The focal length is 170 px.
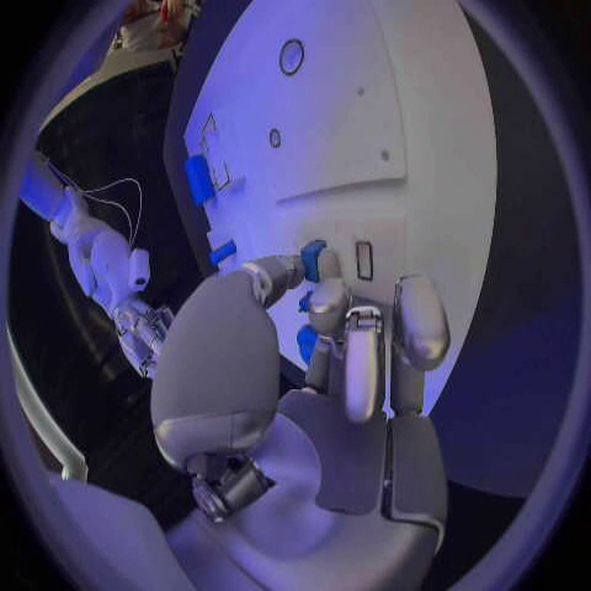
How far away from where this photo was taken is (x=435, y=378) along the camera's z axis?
114mm

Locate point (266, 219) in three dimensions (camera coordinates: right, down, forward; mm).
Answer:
(-34, -65, 169)

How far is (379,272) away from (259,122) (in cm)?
14.1

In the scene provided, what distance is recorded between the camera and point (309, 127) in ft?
0.293

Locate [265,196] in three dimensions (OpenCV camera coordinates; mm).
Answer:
(-33, -79, 153)

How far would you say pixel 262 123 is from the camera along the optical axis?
110 mm

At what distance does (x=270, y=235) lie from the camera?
6.94 inches

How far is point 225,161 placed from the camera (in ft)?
0.477

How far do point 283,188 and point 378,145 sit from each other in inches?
3.20

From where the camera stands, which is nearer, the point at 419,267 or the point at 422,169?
the point at 422,169

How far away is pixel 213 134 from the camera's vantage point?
5.52 inches

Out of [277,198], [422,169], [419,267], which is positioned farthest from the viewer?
[277,198]

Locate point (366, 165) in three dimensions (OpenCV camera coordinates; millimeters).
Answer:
(40, -61, 81)

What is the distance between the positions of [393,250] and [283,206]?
9.9cm

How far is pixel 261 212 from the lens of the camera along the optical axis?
0.169 meters

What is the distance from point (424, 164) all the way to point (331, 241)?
0.253 ft

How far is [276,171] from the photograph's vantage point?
126 millimetres

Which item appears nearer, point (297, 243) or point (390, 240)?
point (390, 240)

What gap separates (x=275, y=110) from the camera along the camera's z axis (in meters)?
0.097

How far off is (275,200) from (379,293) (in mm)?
111

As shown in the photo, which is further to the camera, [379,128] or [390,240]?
[390,240]

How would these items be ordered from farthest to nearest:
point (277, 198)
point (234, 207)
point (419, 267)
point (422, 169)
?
point (234, 207), point (277, 198), point (419, 267), point (422, 169)
